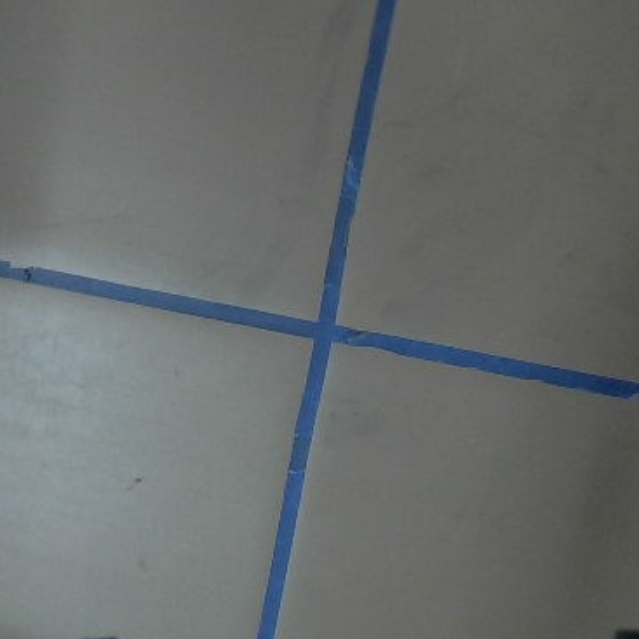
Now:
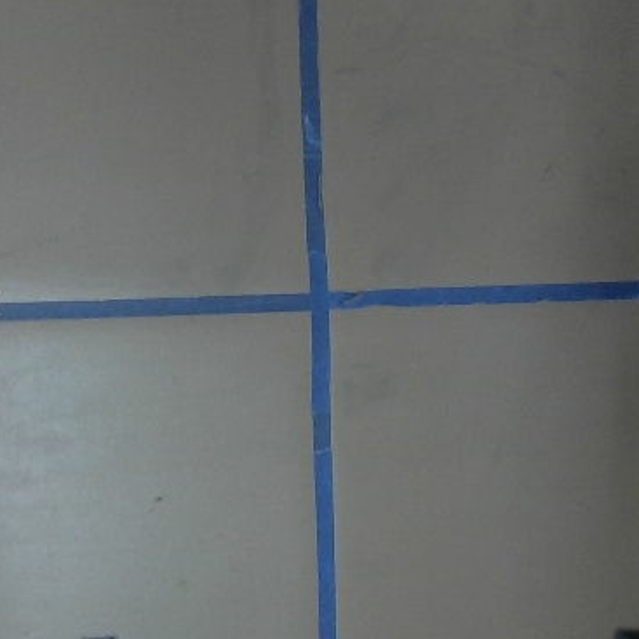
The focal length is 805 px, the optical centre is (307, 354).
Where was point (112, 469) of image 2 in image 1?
[103, 441]
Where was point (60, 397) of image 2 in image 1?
[71, 365]
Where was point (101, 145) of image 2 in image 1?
[159, 146]
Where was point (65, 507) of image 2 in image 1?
[53, 466]
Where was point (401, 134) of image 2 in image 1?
[434, 194]
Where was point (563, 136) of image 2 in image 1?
[589, 229]
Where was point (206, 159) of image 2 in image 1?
[250, 178]
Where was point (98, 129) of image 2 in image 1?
[159, 131]
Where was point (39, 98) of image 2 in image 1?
[113, 92]
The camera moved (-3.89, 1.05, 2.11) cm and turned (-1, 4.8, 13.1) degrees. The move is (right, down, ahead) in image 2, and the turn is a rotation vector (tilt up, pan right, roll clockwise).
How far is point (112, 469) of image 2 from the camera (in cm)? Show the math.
Same point in image 1: (103, 441)
Lens distortion: small
Without the rotation = (103, 441) rotated by (1, -4.8, -13.1) degrees = (55, 482)
Shift in x = 55 - 112 = -57 px
Pixels from centre = 55 - 307 = -252 px
Depth = (focal length * move right - pixels from centre * move ahead) / shift = (805 * (-3.89) - (-252) * 2.11) / (-57) = (-3131.45 - (-531.72)) / (-57) = -2599.73 / (-57) = 45.6 cm
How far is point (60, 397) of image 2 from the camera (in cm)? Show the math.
Same point in image 1: (71, 365)
Lens distortion: small
Without the rotation = (71, 365) rotated by (1, -4.8, -13.1) degrees = (4, 414)
Shift in x = 4 - 60 = -56 px
Pixels from centre = 4 - 307 = -303 px
Depth = (focal length * move right - pixels from centre * move ahead) / shift = (805 * (-3.89) - (-303) * 2.11) / (-56) = (-3131.45 - (-639.33)) / (-56) = -2492.12 / (-56) = 44.5 cm
